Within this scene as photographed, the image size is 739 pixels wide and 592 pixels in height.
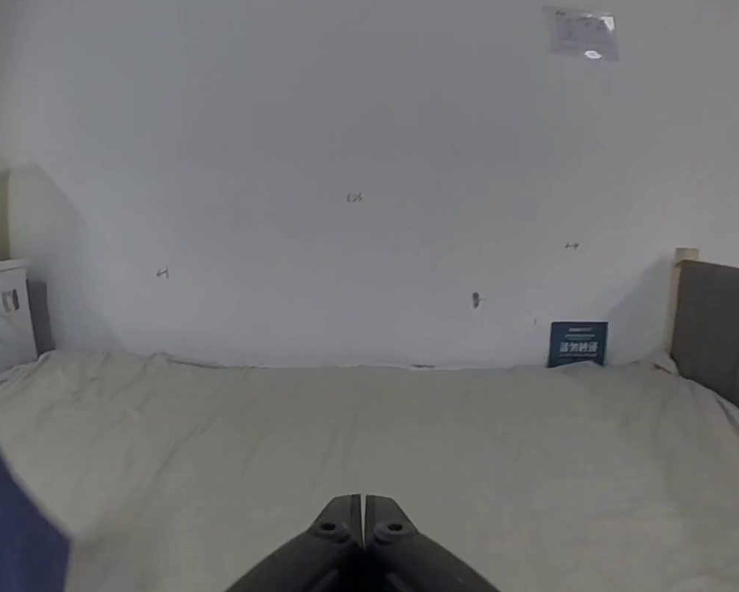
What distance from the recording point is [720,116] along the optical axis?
945 millimetres

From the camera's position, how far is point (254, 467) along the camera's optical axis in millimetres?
614

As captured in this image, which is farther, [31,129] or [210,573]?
[31,129]

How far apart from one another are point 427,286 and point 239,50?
93.6cm

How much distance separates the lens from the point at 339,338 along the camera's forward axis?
1224mm

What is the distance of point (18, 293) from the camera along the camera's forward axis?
3.941 feet

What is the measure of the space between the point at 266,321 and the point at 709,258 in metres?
1.40

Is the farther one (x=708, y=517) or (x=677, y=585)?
(x=708, y=517)

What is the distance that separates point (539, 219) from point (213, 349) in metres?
1.06

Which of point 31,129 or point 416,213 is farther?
point 31,129

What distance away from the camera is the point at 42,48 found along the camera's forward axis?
48.66 inches

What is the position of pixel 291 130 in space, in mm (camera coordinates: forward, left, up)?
(1157, 226, 481)

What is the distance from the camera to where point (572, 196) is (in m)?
1.07

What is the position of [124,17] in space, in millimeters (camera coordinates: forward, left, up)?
(1167, 901, 1041)

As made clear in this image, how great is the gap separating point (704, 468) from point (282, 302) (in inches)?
43.92

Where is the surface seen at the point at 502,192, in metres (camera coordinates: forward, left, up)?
(1.100, -0.365, 0.286)

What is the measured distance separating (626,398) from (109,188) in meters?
1.67

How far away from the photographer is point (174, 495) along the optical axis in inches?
20.56

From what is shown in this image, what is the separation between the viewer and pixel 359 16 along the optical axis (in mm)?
1075

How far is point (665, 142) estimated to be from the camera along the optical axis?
1.00 metres

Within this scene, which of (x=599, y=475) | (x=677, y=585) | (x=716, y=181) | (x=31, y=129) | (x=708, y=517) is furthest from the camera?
(x=31, y=129)

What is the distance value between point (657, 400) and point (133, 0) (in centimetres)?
203.6

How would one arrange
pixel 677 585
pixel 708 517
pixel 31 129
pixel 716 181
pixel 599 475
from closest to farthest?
pixel 677 585 → pixel 708 517 → pixel 599 475 → pixel 716 181 → pixel 31 129
